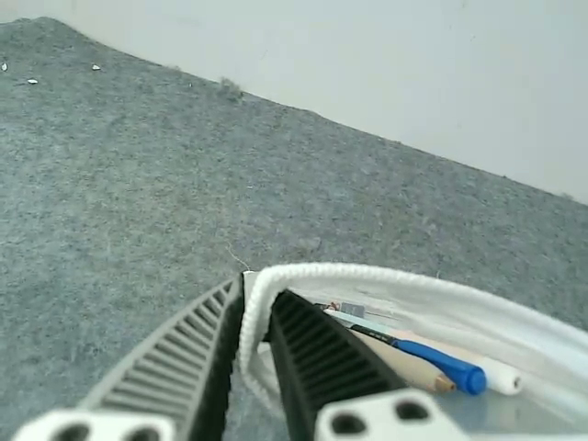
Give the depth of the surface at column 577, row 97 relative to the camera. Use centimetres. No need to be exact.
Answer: About 35 cm
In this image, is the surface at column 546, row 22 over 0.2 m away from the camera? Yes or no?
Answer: Yes
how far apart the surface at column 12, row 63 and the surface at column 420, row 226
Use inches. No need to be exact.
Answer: About 16 in
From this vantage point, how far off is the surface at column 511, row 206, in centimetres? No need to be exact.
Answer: About 37 cm
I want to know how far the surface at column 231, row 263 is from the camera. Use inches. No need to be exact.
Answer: About 12 in
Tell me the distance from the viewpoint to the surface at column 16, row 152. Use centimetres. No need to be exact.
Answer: About 34 cm
